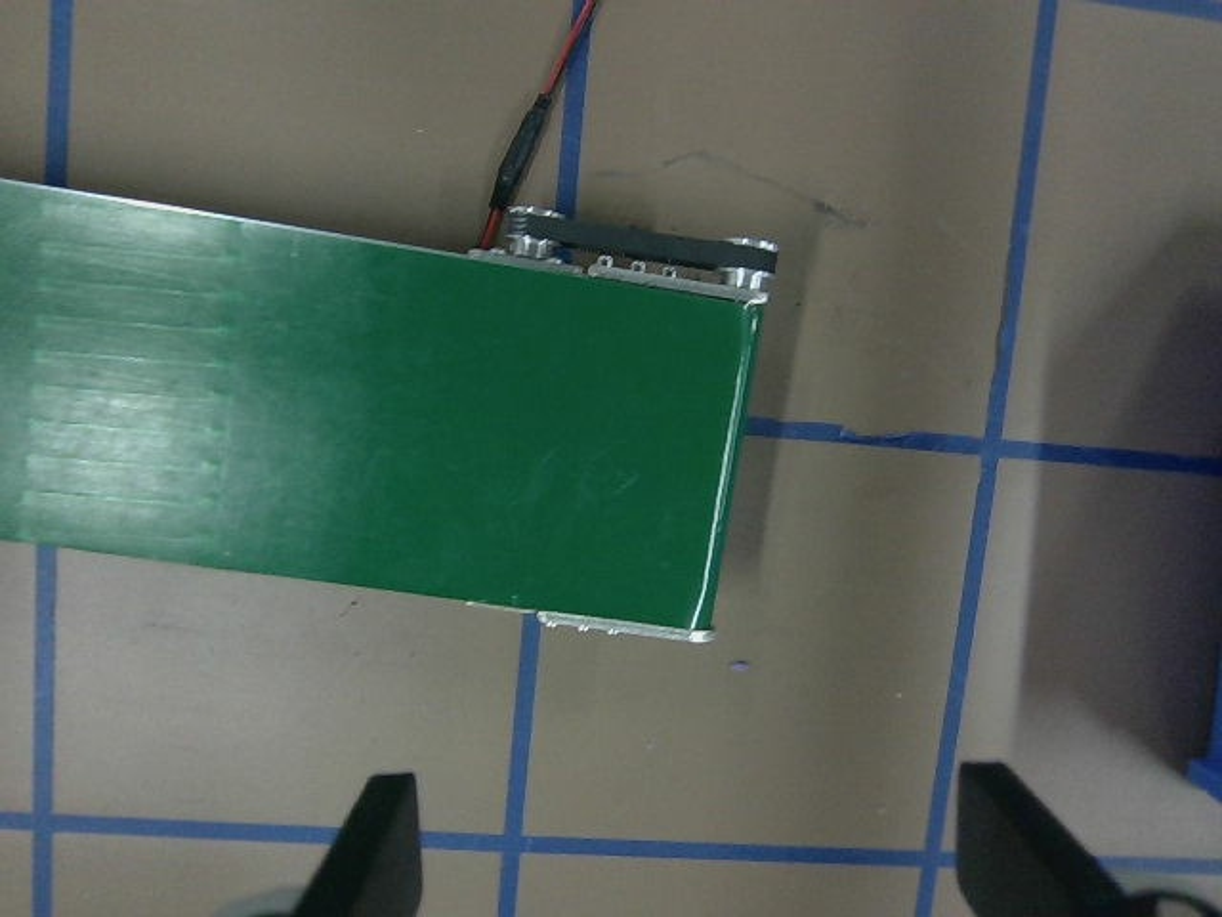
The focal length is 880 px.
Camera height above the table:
17.7 inches
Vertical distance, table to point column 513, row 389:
2.6 inches
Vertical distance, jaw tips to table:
11.9 inches
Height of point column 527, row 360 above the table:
2.6 inches
